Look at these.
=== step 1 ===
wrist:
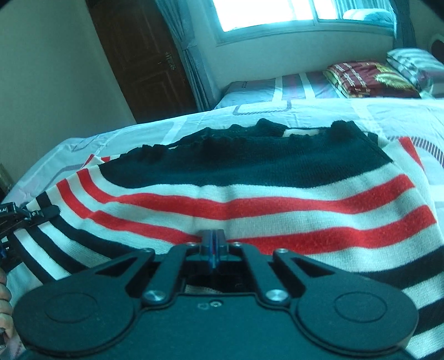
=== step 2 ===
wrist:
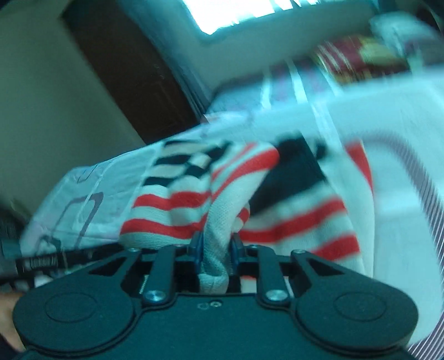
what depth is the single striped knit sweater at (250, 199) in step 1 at That's 158 mm.
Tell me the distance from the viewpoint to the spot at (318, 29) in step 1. Close to 1103 mm.
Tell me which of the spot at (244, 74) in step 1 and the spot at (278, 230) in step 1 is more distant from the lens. Farther: the spot at (244, 74) in step 1
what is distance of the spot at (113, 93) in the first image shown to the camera Roughly 1881 mm from the viewpoint.
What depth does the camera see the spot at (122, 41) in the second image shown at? 1435 mm or so.
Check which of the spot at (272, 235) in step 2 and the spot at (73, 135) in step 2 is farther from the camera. The spot at (73, 135) in step 2 is the more distant one.
